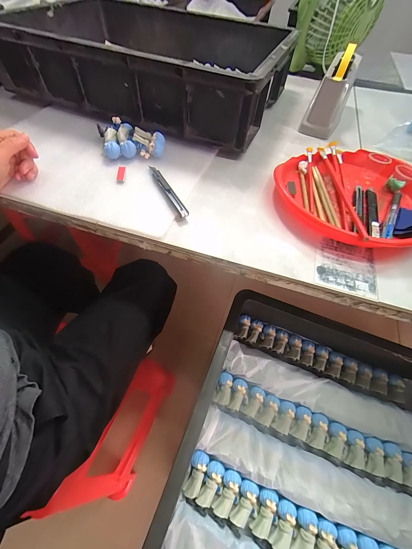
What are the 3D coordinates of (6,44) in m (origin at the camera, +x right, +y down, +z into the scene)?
(-0.386, -0.445, 0.439)

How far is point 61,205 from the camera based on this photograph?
0.339m

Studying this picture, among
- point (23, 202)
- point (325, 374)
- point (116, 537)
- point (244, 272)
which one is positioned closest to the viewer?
point (244, 272)

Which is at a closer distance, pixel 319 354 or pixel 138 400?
pixel 319 354

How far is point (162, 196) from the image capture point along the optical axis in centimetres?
36.3

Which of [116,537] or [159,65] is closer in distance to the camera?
[159,65]

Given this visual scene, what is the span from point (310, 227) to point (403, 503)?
42.5cm

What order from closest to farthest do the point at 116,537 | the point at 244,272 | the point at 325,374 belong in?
1. the point at 244,272
2. the point at 325,374
3. the point at 116,537

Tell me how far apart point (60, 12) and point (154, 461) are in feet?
4.410

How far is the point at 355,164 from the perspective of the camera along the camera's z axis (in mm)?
436

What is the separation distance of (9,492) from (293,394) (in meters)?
0.417

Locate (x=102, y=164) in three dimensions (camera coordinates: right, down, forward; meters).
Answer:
(-0.184, -0.195, 0.405)

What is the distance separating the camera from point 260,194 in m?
0.374

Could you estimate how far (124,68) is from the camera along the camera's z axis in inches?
15.55

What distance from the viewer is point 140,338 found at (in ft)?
1.458

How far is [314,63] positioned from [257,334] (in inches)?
32.66

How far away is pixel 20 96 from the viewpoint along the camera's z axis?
0.527 meters

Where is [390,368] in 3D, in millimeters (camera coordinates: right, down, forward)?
(362, 183, 445)

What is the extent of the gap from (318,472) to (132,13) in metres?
1.157

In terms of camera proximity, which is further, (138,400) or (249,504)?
(138,400)

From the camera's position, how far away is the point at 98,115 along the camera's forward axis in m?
0.485

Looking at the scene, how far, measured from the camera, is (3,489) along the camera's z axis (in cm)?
27.3

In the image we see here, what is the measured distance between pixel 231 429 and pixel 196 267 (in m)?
0.504
